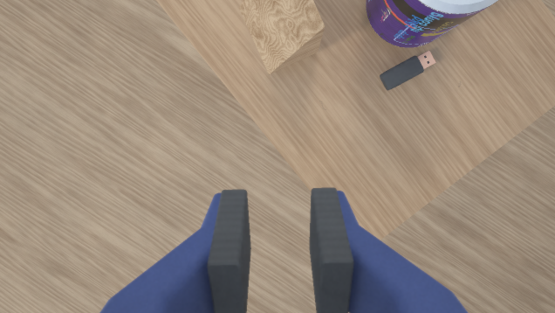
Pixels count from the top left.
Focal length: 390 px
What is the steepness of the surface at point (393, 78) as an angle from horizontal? 1 degree.
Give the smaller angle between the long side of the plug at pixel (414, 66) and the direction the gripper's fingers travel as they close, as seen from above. 27 degrees.
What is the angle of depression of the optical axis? 84 degrees.
